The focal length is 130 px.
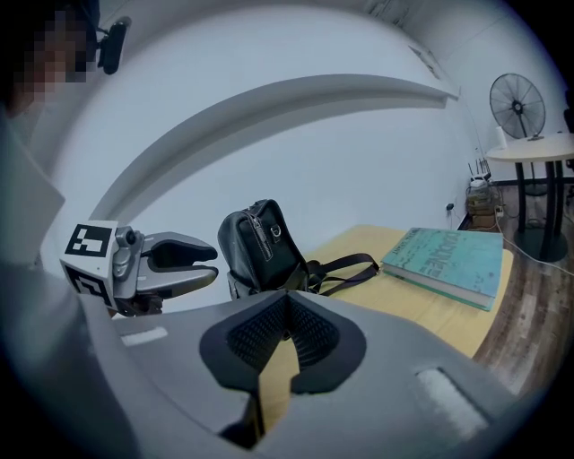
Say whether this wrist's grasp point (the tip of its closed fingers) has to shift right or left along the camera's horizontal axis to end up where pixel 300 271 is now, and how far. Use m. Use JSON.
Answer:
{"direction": "right", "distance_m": 0.035}

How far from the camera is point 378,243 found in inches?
16.09

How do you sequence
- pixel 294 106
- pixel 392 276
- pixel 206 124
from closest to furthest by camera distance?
pixel 392 276
pixel 206 124
pixel 294 106

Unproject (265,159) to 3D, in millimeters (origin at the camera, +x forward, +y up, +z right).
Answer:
(571, 306, -99)

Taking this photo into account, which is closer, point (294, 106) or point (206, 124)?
point (206, 124)

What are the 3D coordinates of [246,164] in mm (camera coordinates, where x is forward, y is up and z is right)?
(565, 281, -187)

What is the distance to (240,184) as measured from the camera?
1.879ft

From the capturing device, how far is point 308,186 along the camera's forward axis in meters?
0.606

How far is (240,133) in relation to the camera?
1.779 feet

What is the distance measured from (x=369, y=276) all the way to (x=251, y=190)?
54.4 centimetres

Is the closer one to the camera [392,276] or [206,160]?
[392,276]

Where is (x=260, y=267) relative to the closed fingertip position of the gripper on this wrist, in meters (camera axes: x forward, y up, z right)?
(0.134, -0.022, -0.043)

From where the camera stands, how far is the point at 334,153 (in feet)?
1.969

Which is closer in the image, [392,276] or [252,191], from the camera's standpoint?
[392,276]

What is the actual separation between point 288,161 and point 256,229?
0.461 m

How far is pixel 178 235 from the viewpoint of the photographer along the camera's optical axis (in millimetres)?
182

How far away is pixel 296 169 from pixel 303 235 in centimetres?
30.5

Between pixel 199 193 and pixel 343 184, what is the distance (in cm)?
69.0

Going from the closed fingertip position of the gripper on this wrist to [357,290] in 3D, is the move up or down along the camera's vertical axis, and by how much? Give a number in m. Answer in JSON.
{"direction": "down", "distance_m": 0.098}

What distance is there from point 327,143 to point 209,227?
0.693 meters

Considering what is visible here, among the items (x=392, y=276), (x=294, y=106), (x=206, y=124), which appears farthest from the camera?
(x=294, y=106)

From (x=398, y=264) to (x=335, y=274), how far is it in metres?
0.169

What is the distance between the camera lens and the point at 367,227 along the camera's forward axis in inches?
22.25

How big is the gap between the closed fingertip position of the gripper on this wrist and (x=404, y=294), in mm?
268

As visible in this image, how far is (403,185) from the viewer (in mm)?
662

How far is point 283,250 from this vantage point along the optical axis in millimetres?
274

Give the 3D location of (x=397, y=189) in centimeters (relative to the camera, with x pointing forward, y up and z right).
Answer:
(66.1, 22.1, 65.2)
